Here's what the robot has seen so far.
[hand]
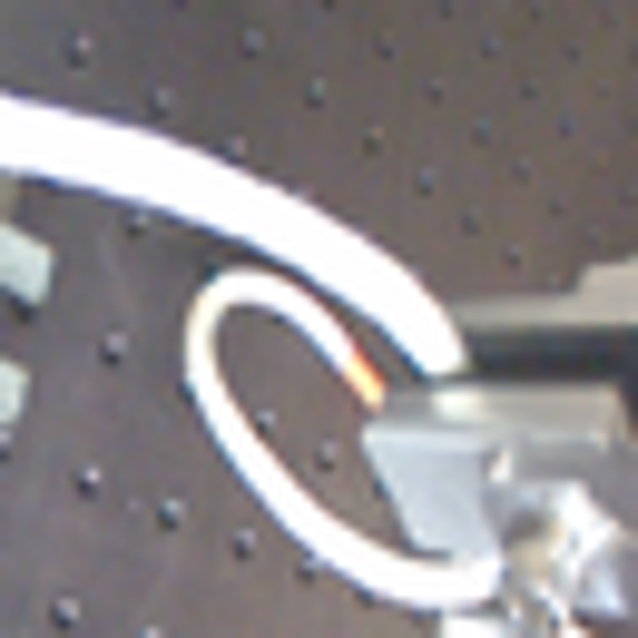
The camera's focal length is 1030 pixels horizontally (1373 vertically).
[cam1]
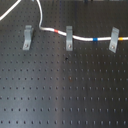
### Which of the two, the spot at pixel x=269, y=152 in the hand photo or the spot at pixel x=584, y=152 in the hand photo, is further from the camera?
The more distant is the spot at pixel x=584, y=152 in the hand photo.

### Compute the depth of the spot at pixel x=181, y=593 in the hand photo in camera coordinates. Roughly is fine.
Maybe 0.25 m.

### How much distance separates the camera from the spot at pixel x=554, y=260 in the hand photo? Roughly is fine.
Estimated at 0.37 m.

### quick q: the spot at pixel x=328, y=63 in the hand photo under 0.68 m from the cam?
Yes.

